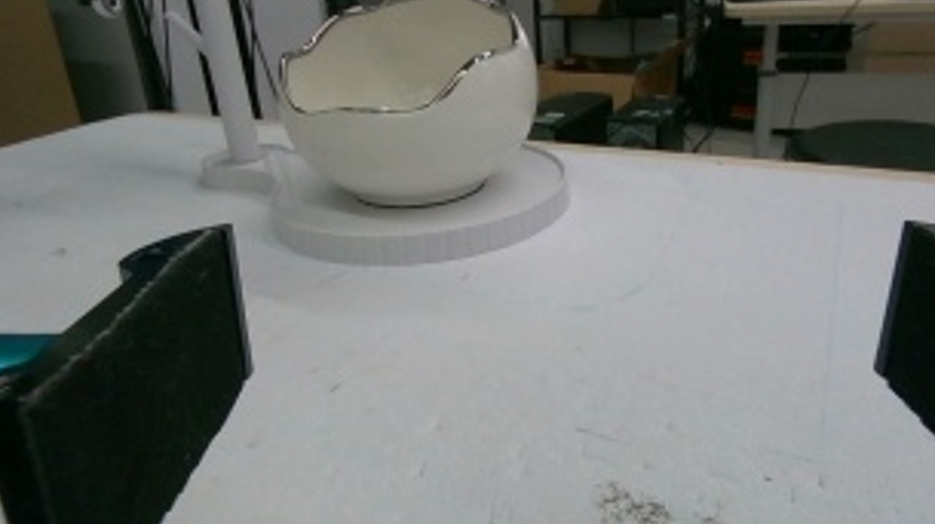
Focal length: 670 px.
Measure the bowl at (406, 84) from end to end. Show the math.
Physical span: about 12.2 cm
Endpoints: (297, 144), (532, 56)
Apparent span = sqrt((532 - 297)^2 + (144 - 56)^2) = 251 px
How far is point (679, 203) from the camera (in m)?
0.362
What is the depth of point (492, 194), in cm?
35.2
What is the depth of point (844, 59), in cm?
205.0
